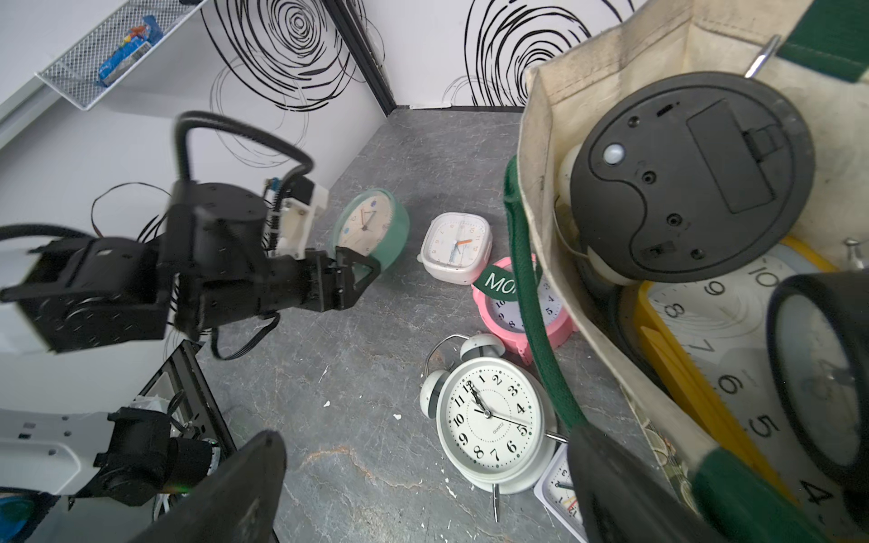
Query: Does the pink clock near [499, 313] appear on the right-hand side relative to the gripper? (Y/N)
Result: Y
Query: Need depth of the pink clock near [499, 313] from the camera. Use centimetres. Digits only.
Result: 36
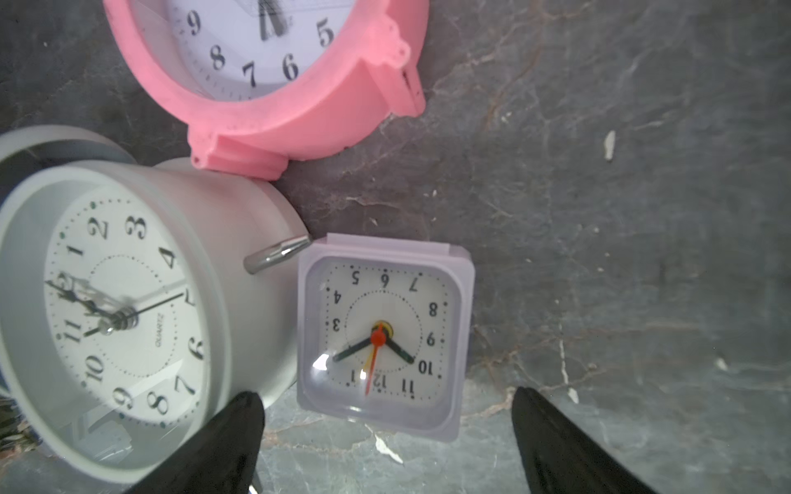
Query: Does the alarm clock near [303, 50] appear on the right-hand side relative to the gripper? (Y/N)
Result: N
Query: Need depth of the alarm clock near [303, 50] from the camera. Use centimetres. Digits only.
Result: 9
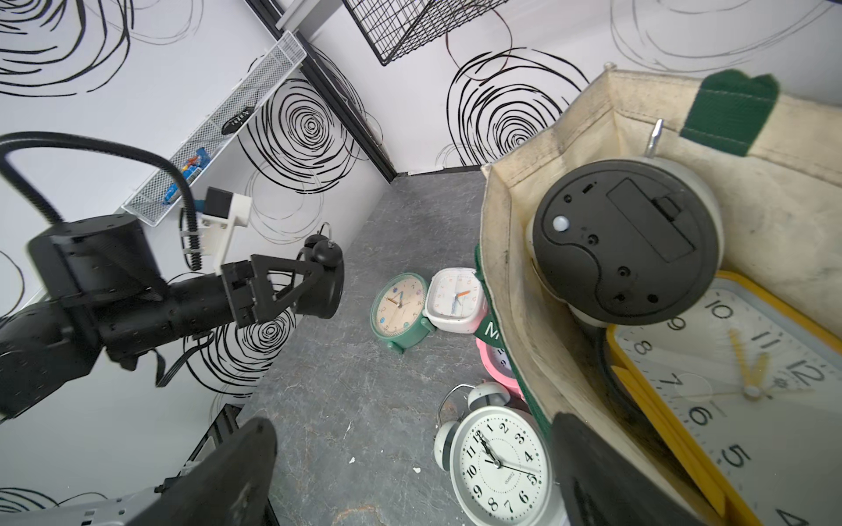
Query: Does the green round clock near [401, 325] appear on the right-hand side relative to the gripper? (Y/N)
Result: N
Query: Need depth of the green round clock near [401, 325] from the camera. Use centimetres. Digits only.
Result: 49
